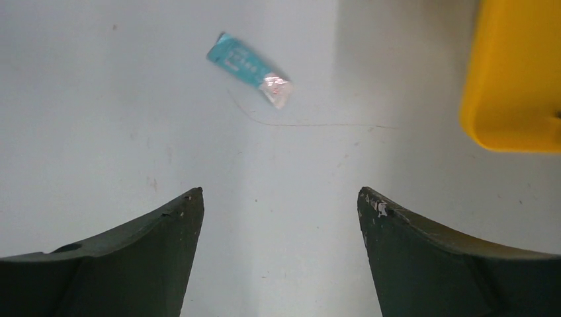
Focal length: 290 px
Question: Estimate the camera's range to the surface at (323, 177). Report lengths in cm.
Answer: The depth is 28.1 centimetres.

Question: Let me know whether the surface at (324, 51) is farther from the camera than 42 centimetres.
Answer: No

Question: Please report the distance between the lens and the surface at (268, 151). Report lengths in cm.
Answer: Roughly 26.2 centimetres.

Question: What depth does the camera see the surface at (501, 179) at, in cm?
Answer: Roughly 32.5 centimetres from the viewpoint.

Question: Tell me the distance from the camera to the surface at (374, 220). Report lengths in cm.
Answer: 12.3 centimetres from the camera.

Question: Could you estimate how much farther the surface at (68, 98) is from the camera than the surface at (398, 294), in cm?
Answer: It's 12.1 centimetres farther away.

